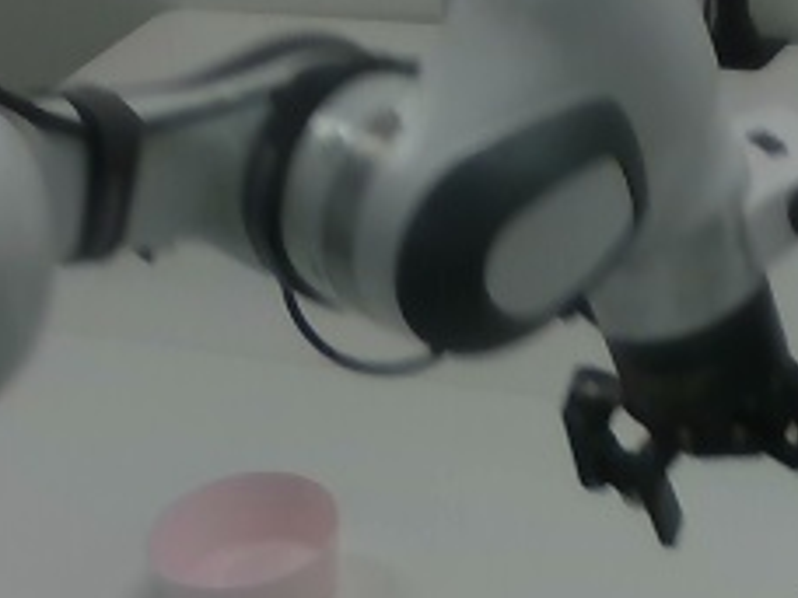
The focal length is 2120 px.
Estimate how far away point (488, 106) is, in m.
0.76
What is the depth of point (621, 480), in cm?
100.1
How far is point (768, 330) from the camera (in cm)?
89.8
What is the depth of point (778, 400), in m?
0.92
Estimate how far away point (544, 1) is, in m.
0.76
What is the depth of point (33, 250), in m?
0.65
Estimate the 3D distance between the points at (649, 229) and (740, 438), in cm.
14.2
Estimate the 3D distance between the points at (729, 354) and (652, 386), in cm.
3.6
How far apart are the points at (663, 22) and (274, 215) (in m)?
0.16
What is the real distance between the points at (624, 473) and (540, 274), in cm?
23.9
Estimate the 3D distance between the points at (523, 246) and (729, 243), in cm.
12.1
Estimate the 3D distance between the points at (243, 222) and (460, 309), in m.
0.11
